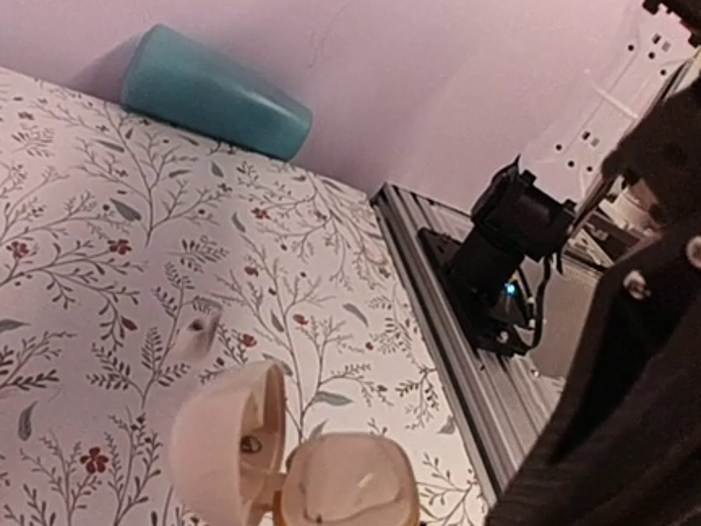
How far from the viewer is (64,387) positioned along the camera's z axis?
25.5cm

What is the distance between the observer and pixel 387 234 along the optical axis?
0.653 metres

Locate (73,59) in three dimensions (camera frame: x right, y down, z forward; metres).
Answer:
(-0.325, -0.242, 0.568)

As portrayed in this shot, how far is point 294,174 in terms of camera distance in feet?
2.032

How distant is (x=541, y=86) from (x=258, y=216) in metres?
0.443

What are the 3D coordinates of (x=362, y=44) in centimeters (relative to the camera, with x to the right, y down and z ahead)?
(1.5, -26.2, 63.0)

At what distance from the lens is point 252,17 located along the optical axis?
1.924ft

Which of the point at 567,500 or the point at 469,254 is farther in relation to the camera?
the point at 469,254

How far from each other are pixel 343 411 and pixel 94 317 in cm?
16.5

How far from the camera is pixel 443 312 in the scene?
0.516m

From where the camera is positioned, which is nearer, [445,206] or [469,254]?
[469,254]

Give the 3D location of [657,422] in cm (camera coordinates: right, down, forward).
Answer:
(4.2, 2.1, 6.5)

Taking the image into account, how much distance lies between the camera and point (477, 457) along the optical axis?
0.366 metres

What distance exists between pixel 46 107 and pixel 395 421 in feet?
1.442

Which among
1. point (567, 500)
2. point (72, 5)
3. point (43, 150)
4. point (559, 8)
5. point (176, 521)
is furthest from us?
point (559, 8)

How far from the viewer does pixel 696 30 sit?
1.147 feet

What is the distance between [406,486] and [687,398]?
4.3 centimetres

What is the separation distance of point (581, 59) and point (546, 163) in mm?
335

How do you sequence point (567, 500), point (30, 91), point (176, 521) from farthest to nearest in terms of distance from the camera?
point (30, 91) → point (176, 521) → point (567, 500)

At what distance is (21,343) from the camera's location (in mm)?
261

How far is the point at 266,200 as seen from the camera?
0.535 metres

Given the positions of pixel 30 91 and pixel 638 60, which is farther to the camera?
pixel 30 91

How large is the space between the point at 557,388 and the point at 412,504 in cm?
46.4
